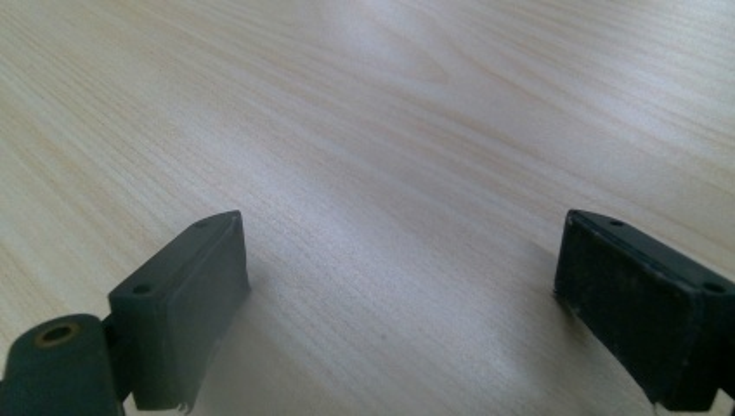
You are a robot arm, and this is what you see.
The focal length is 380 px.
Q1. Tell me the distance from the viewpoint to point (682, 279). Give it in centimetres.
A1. ~6.0 centimetres

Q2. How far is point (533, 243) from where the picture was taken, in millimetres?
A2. ~109 millimetres

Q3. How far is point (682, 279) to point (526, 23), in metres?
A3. ~0.129 metres

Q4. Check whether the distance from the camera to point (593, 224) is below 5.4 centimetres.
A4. No

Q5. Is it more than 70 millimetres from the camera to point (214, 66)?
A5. Yes

